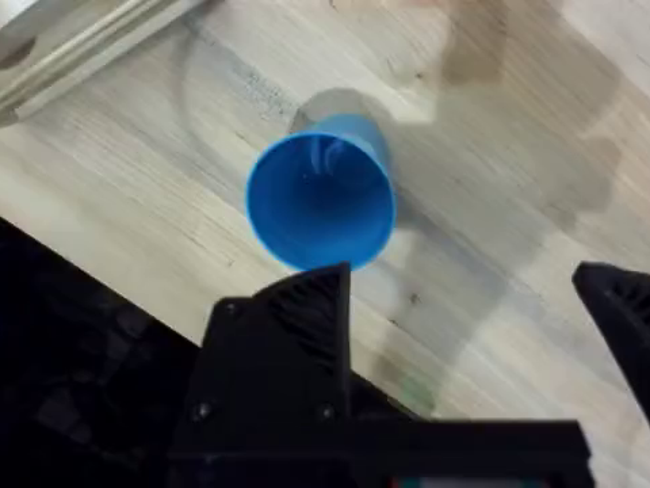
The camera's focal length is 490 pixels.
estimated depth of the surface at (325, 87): 12.6 inches
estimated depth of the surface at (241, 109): 13.3 inches
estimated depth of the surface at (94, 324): 66.1 inches
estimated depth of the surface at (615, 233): 12.8 inches
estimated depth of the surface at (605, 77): 11.3 inches
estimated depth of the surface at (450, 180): 13.0 inches
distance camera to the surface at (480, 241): 13.6 inches
